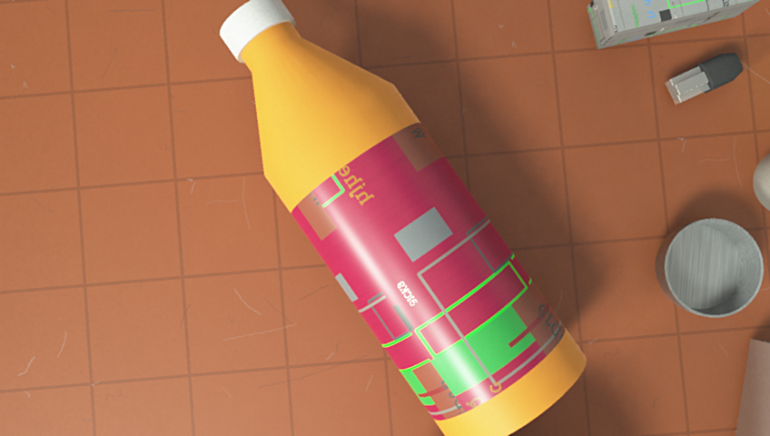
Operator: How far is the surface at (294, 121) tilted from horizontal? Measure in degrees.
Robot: 34
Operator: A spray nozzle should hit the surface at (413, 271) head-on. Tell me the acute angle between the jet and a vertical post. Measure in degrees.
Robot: 11
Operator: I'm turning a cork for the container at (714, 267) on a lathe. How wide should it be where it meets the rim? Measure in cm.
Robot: 4.2
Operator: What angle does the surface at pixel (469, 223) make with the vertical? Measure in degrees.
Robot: 45
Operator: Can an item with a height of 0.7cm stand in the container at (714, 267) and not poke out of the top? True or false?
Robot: True
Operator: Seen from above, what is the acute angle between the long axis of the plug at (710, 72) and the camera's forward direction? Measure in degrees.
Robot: 63
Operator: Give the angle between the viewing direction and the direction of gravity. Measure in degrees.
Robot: 3
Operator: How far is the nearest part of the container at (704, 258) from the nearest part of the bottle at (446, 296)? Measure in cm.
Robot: 5.1
